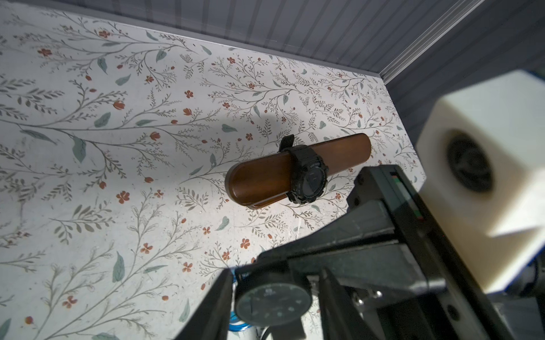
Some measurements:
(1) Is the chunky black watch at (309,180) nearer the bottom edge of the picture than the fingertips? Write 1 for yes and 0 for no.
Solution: 0.
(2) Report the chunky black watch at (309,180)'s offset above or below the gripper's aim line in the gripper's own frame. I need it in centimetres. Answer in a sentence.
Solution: The gripper's vertical error to the chunky black watch at (309,180), expressed in its own frame, is 2.2 centimetres down.
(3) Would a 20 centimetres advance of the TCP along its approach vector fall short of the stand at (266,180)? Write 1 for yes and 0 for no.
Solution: 0
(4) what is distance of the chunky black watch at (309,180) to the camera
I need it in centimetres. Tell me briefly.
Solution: Around 22.1 centimetres.
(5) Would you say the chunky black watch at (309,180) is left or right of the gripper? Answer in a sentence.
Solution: I'd say right.
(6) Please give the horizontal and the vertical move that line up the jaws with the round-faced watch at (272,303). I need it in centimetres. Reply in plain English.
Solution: 0.0 centimetres to the right and 0.6 centimetres down to line up with the round-faced watch at (272,303).
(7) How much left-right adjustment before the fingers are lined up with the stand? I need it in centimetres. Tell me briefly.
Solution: Close to 0.7 centimetres to the left.
